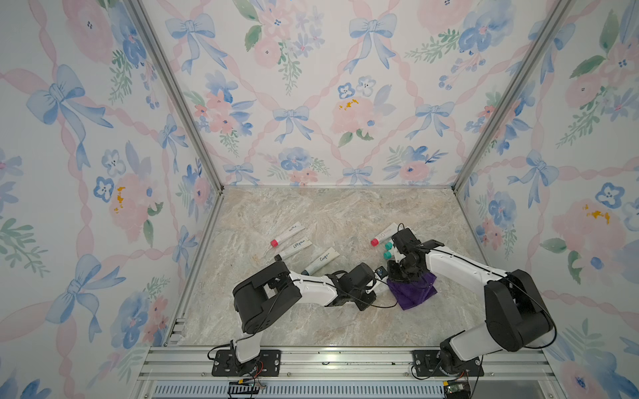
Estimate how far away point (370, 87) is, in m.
0.902
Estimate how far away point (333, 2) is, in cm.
72.2
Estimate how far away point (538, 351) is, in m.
0.796
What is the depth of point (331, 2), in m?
0.723
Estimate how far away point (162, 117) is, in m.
0.860
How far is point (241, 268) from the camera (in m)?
0.962
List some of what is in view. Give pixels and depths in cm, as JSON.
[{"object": "white tube", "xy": [331, 254], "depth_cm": 98.9}, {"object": "white tube dark cap", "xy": [301, 244], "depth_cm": 101.3}, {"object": "aluminium base rail", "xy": [390, 369], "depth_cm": 75.6}]
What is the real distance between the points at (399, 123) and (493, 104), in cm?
34.6
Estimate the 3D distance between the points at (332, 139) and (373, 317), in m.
0.716
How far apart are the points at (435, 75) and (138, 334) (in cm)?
126.7
